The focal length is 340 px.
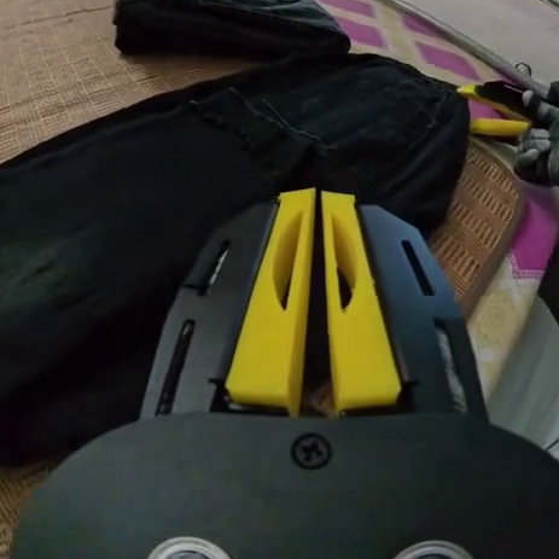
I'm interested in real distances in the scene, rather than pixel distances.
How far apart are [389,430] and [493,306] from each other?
324 mm

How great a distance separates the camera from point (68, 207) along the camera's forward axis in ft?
0.809

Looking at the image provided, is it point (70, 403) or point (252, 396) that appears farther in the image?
point (70, 403)

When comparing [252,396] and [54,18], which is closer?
[252,396]

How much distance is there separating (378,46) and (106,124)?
0.640 meters

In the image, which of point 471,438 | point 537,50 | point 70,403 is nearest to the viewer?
point 471,438

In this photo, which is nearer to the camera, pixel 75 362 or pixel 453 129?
pixel 75 362

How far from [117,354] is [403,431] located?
0.666ft

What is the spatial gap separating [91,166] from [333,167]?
233mm

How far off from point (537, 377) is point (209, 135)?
549 millimetres

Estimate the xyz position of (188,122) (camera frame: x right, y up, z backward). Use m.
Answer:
(-0.098, 0.156, -0.321)

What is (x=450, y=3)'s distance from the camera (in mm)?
759

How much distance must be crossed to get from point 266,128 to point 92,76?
0.255 m

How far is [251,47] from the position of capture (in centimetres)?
41.0

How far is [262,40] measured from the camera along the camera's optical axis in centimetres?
40.2

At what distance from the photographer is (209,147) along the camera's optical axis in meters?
0.308

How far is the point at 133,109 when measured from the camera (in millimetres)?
318

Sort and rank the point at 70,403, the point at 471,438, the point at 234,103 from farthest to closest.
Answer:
the point at 234,103
the point at 70,403
the point at 471,438

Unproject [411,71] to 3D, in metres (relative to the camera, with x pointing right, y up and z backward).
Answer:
(0.214, 0.334, -0.456)

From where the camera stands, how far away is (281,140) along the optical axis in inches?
12.65

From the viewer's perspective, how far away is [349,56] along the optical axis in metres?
0.458

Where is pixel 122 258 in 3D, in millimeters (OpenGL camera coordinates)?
(-115, 11, -239)

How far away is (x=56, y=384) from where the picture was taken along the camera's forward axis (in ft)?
0.623
